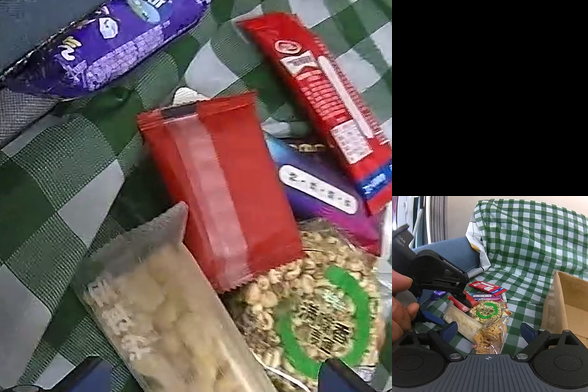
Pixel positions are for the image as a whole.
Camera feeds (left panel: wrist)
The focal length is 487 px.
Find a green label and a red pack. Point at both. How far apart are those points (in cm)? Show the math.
Green label: pixel (322, 317), depth ≈ 22.8 cm
Red pack: pixel (224, 187), depth ≈ 20.4 cm
Difference in the image plane ≈ 7.6 cm
Depth difference = 22.8 − 20.4 = 2.4 cm
Straight-line distance = √(difference in the image plane² + depth difference²) = √(7.6² + 2.4²) = 8.0 cm
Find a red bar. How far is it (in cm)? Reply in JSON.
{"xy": [322, 102], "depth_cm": 26.9}
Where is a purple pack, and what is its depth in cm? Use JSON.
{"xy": [119, 40], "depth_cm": 18.0}
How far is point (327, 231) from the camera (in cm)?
24.2
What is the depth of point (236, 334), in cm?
19.2
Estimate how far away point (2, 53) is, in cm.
13.4
